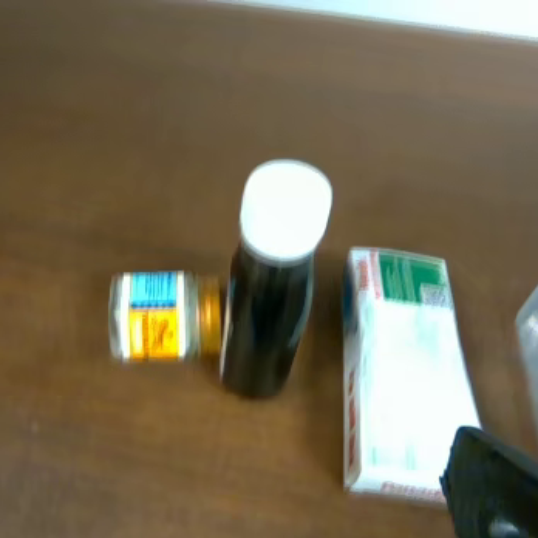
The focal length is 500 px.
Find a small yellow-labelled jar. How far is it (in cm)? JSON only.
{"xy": [164, 326], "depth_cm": 22.6}
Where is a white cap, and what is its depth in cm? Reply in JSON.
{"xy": [288, 187], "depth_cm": 17.1}
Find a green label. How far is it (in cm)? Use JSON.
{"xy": [415, 275], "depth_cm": 25.7}
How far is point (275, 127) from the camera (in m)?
0.393
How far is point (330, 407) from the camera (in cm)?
23.9
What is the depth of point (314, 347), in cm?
26.2
